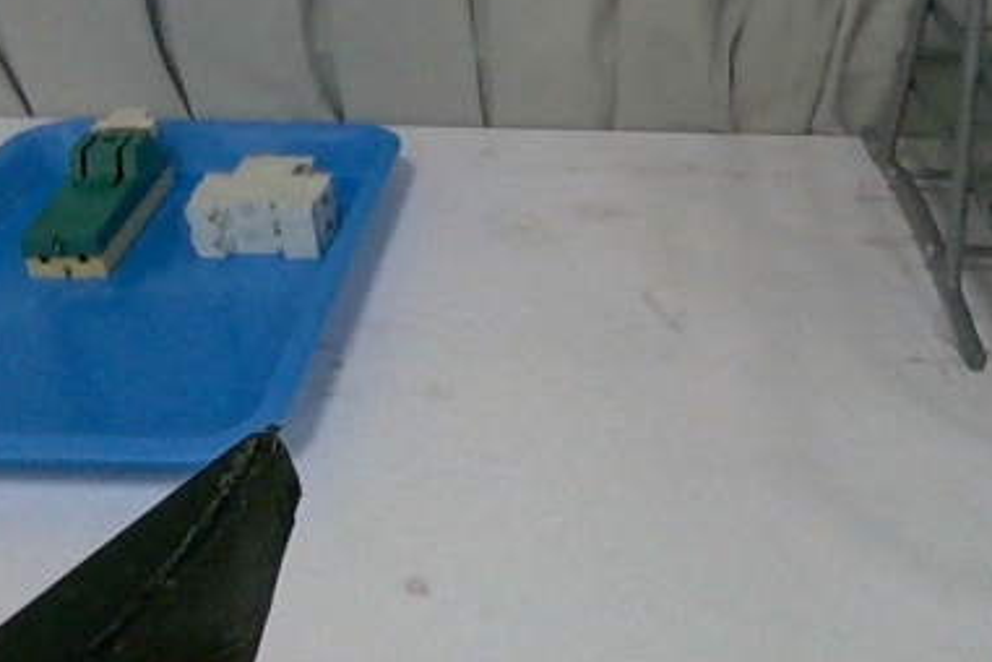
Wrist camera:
<question>Which direction, right or left in the image, do you nudge the white breaker seen at (264, 209) to move it farther from the green-topped switch seen at (95, 199)?</question>
<answer>Right.</answer>
<question>To swap the places of the green-topped switch seen at (95, 199) and the white breaker seen at (264, 209), which way in the image must the green-topped switch seen at (95, 199) move, left or right?</question>
<answer>Right.</answer>
